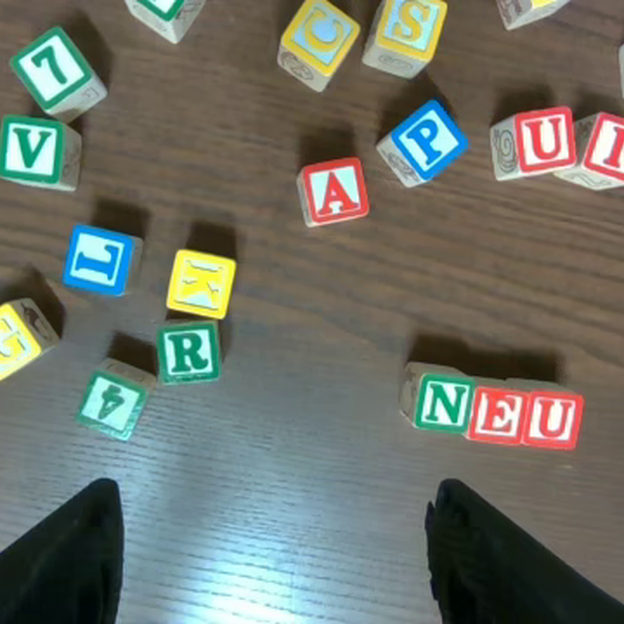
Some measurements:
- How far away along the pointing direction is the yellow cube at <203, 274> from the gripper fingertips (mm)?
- Looks like 191 mm.
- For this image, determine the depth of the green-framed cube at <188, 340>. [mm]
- Roughly 285 mm from the viewpoint.
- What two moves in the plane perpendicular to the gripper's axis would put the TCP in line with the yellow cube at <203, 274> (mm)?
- To line the gripper up with the yellow cube at <203, 274> in its own frame, it should move 33 mm to the left and 35 mm down.
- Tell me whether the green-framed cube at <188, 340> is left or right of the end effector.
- It's left for the green-framed cube at <188, 340>.
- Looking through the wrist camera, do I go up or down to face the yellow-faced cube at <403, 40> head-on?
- Up, toward the yellow-faced cube at <403, 40>.
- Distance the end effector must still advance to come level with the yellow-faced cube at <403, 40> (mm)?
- Around 234 mm to go.
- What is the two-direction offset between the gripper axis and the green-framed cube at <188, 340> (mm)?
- It's 41 mm to the left and 66 mm down in the gripper's frame.
